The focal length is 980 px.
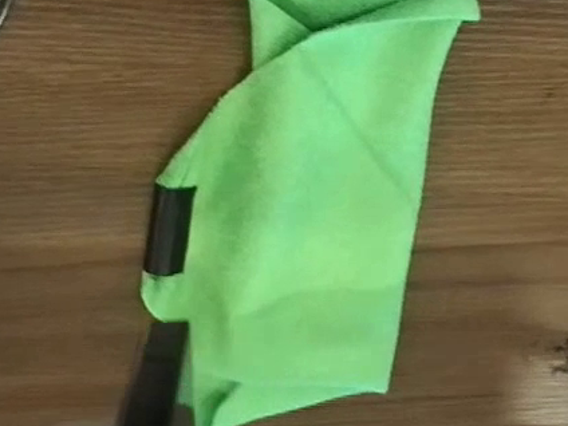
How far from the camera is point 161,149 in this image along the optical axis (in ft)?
1.517

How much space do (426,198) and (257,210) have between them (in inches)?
3.50

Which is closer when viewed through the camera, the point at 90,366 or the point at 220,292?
the point at 220,292

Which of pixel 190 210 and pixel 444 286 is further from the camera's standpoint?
pixel 444 286

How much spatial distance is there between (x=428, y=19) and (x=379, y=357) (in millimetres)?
180

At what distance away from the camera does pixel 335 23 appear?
43.1 centimetres

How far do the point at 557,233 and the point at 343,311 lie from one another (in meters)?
0.117

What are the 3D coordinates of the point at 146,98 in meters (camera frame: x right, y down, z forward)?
(-0.062, -0.052, 0.451)

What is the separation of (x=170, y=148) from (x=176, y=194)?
2.2cm

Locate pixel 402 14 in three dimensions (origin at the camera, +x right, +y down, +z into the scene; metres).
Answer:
(0.050, -0.084, 0.421)

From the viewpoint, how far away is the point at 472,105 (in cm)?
46.4

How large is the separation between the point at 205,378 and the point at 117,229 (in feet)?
0.296

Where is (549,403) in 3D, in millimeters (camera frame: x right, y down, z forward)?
(151, 109, 554)

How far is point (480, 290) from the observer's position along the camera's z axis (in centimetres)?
51.3

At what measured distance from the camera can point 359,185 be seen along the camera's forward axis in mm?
457

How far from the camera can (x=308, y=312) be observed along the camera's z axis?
19.15 inches

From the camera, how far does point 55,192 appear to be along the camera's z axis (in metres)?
0.469

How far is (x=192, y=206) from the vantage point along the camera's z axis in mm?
470

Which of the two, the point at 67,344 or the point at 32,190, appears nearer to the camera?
the point at 32,190

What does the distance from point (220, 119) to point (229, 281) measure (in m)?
0.078

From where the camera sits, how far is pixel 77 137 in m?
0.457
